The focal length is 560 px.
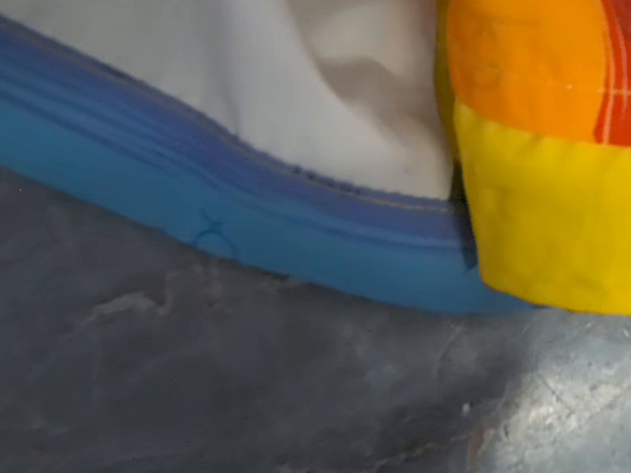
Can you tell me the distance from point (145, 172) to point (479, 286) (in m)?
0.066

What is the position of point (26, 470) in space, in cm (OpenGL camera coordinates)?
(-4.8, -3.9, -12.7)

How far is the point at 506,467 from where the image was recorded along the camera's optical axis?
124mm

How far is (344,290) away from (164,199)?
37mm

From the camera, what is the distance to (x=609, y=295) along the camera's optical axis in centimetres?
9.0

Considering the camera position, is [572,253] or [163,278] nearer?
[572,253]

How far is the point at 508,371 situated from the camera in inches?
4.83

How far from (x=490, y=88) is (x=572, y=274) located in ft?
0.113

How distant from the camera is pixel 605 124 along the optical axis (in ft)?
0.267

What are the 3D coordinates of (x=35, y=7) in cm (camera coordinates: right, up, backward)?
(-4.6, 3.8, -11.8)

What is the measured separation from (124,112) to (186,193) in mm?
17

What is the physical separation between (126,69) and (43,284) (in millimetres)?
39

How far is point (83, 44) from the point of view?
119 millimetres

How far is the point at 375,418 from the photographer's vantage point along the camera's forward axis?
4.89 inches

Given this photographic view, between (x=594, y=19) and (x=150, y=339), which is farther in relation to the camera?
(x=150, y=339)

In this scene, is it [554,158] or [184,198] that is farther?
[184,198]

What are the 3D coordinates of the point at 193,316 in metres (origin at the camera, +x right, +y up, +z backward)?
(-0.021, -0.014, -0.123)

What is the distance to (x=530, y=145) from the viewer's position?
0.280 ft

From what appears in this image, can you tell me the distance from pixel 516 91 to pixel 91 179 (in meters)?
0.079

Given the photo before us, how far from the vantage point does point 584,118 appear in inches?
3.22

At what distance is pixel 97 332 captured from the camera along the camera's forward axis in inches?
4.89
